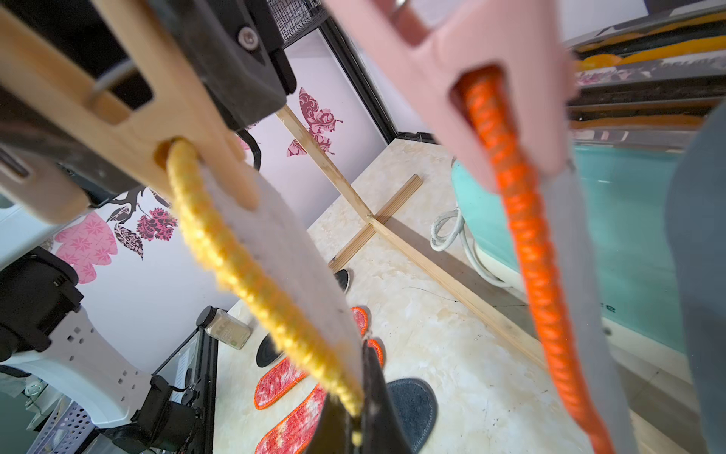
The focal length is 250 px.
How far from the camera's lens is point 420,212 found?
495 millimetres

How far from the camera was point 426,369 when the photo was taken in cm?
31.3

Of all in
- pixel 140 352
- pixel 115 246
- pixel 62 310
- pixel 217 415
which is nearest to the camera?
pixel 62 310

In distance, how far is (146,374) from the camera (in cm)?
41.9

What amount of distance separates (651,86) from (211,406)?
0.727 metres

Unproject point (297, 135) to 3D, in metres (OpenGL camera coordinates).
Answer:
(-0.096, 0.131, -0.431)

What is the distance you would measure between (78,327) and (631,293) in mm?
570

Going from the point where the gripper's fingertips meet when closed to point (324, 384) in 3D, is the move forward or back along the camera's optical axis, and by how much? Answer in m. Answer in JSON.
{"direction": "back", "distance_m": 0.030}

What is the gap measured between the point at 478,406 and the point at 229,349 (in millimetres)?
545

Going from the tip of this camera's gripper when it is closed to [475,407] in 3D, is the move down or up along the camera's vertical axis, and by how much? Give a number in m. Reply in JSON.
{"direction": "down", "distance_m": 0.132}

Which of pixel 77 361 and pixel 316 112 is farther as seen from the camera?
pixel 316 112

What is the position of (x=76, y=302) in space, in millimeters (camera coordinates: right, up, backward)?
(-345, -99, -316)

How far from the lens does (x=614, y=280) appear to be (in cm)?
18.2

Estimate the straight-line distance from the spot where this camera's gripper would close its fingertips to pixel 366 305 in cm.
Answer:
34.9

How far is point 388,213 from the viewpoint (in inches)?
21.14

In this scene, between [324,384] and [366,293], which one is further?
[366,293]

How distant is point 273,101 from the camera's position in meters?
0.101

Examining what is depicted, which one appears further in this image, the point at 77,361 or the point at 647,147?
the point at 77,361

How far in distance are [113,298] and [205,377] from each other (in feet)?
1.081

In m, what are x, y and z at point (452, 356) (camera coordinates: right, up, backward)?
(0.119, -0.154, -0.306)

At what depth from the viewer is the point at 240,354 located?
1.833 ft

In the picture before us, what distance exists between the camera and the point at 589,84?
0.594 feet

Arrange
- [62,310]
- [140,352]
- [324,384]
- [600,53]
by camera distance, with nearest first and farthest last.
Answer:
[324,384] < [600,53] < [62,310] < [140,352]

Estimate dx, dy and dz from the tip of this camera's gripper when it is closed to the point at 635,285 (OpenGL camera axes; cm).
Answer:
(19.0, 0.8, -7.6)

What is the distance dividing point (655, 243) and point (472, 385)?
0.210 meters

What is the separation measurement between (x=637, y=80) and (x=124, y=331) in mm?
1021

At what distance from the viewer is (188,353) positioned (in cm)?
68.6
